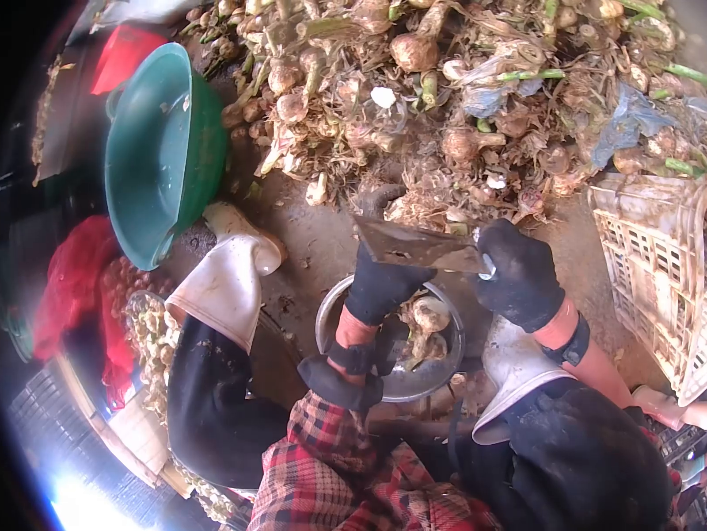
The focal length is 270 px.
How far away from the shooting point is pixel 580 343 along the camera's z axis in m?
0.191

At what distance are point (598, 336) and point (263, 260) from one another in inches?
29.78

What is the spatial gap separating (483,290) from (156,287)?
92.1cm

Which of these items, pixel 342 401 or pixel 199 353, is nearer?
pixel 342 401

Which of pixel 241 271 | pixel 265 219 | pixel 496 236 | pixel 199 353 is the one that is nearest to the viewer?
pixel 496 236

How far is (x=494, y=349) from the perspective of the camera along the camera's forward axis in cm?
38.5

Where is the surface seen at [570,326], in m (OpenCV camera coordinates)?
(0.212, 0.061, 0.201)

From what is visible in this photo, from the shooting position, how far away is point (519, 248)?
196 mm

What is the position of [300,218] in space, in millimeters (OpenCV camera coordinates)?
(-111, -96, 550)

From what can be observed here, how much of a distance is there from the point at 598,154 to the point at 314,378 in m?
0.426

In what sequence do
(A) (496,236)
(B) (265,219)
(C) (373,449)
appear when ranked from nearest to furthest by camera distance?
1. (A) (496,236)
2. (C) (373,449)
3. (B) (265,219)

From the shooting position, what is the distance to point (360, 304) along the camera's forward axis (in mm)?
267

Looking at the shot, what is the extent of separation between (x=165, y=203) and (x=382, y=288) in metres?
0.773

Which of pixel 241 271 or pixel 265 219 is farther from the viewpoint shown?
pixel 265 219

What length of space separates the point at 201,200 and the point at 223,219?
0.243ft

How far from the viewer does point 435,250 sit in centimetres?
21.1

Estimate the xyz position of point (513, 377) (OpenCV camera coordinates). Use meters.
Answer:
(0.181, 0.131, 0.254)

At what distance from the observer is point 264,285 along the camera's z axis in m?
0.633

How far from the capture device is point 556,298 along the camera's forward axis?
0.209 metres

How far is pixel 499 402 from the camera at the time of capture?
247mm

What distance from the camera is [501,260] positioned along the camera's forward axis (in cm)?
20.7

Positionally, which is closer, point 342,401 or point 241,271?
point 342,401

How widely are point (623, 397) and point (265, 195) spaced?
70.3 cm
